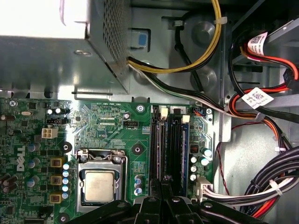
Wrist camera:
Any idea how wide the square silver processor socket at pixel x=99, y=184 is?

about 3 cm

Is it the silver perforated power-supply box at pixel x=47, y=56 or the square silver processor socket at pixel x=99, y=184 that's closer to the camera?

the silver perforated power-supply box

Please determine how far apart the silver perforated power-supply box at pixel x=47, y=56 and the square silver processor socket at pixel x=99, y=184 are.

about 15 cm

